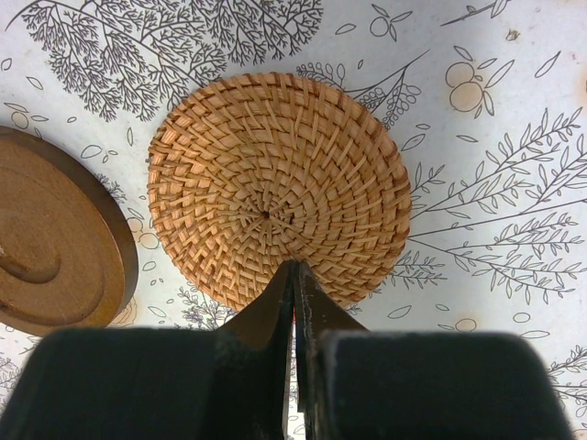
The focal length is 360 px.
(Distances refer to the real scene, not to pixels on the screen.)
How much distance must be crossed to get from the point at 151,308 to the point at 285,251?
0.084 metres

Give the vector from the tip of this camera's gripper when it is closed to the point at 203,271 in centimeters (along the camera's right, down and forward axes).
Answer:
(-4.1, 0.3, 1.2)

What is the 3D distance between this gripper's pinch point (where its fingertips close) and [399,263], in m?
0.044

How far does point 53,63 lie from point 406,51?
13.1 cm

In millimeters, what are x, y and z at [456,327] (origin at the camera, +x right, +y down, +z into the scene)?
(71, 46, 159)

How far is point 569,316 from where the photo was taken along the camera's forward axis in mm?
148

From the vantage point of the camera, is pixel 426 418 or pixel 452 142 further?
pixel 452 142

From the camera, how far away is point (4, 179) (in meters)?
0.152

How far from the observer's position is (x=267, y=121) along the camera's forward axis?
12.9 centimetres

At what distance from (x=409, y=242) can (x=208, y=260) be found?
8.6 cm

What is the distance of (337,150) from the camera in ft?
0.420

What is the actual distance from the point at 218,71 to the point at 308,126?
38 millimetres

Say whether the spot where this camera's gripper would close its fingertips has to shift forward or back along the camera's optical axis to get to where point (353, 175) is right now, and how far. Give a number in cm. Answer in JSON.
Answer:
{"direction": "back", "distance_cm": 1.8}

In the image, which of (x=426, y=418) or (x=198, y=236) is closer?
(x=426, y=418)

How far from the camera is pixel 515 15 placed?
0.351 feet

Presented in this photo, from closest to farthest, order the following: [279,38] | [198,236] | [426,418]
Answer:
[426,418]
[279,38]
[198,236]

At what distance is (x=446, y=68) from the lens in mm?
116

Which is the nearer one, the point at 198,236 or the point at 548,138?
the point at 548,138

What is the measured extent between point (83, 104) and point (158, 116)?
0.105ft

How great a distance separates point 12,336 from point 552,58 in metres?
0.295

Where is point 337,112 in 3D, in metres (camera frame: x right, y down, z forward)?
(0.014, -0.038, 0.123)

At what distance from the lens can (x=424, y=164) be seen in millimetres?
131

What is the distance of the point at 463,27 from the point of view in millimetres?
111

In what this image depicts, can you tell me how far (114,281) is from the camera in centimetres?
16.5

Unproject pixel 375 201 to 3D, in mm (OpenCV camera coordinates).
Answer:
(29, -9, 134)

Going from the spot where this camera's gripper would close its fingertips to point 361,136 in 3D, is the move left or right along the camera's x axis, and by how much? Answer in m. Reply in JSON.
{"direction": "right", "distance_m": 0.023}

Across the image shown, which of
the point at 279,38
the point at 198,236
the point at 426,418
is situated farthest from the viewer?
the point at 198,236
